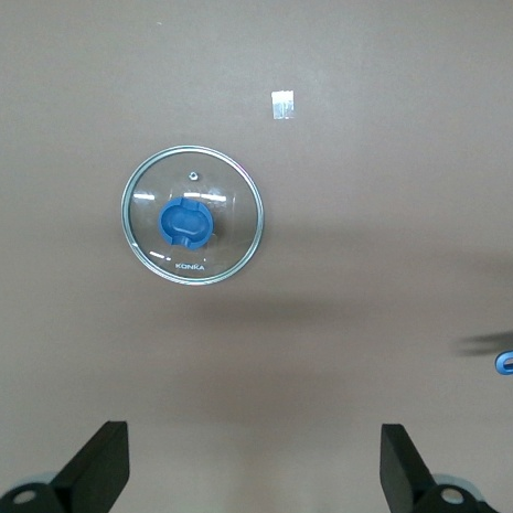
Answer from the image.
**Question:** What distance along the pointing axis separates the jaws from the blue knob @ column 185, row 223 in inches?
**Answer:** 12.5

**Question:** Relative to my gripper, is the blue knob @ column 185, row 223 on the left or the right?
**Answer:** left

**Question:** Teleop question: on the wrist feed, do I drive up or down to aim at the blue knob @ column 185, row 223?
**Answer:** up

